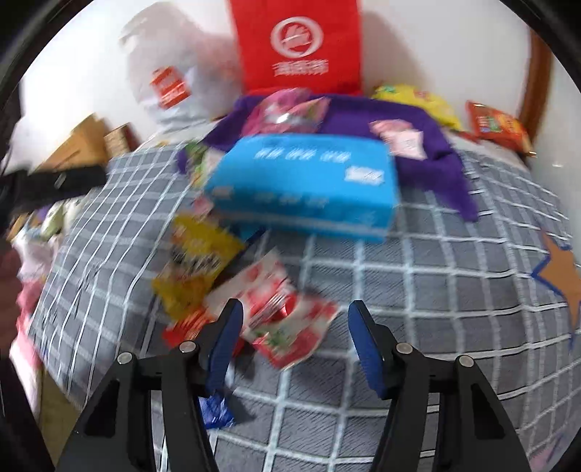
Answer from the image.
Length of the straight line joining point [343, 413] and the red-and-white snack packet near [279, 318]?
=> roughly 0.078 metres
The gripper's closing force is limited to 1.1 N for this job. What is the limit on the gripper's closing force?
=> The closing force is limited to 1.1 N.
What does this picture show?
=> A dark gripper reaches over a table with a dark grid-patterned cloth, where colourful snack packets lie near a blue box, with bags and more packets behind.
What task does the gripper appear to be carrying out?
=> It seems to be picking up or sorting packaged snacks on a table.
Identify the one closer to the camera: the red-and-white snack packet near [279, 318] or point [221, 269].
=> Pretty sure it's the red-and-white snack packet near [279, 318].
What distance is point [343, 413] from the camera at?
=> 0.113 metres from the camera.
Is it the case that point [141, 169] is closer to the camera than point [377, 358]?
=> No.
